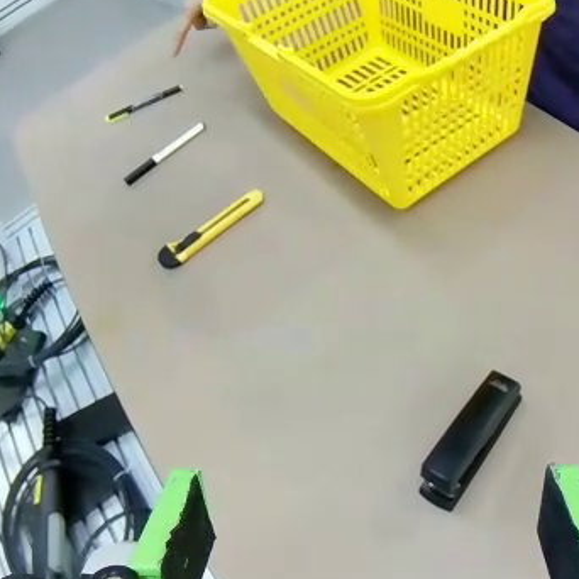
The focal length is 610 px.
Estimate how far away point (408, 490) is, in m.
0.49
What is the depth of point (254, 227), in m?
0.70
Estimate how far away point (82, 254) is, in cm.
73.6
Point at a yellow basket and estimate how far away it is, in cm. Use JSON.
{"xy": [390, 44], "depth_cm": 82.7}
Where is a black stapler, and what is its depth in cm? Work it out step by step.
Pixel: (464, 444)
Edges: (429, 500), (507, 378)
Apparent size = √((507 − 429)² + (500 − 378)²) = 145 px
Actual size ≈ 12.0 cm
Distance from the camera = focal length × actual size ÷ apparent size = 610 × 12.0 ÷ 145 = 50.5 cm
